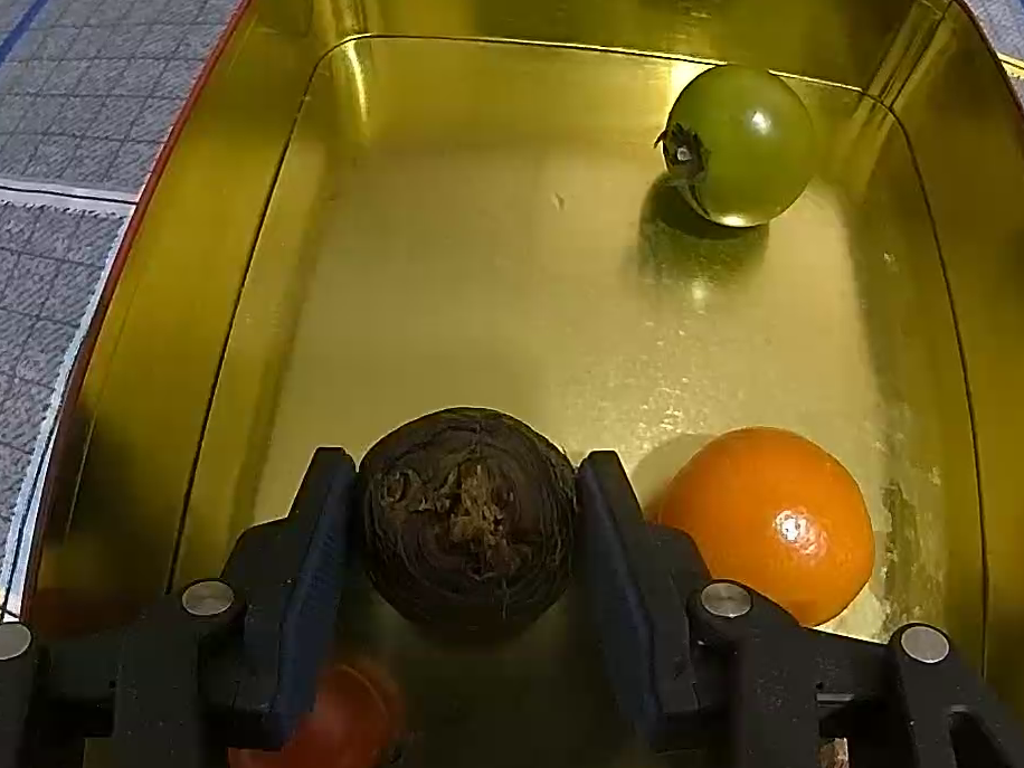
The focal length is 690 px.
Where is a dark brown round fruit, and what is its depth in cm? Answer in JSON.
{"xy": [468, 520], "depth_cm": 9.9}
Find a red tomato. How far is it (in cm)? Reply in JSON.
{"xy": [314, 750], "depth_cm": 8.4}
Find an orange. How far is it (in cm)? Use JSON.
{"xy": [768, 525], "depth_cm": 9.5}
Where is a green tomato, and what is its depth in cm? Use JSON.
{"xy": [740, 144], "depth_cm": 13.4}
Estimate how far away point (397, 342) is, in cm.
14.7
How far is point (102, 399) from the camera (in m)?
0.10
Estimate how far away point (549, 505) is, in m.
0.10
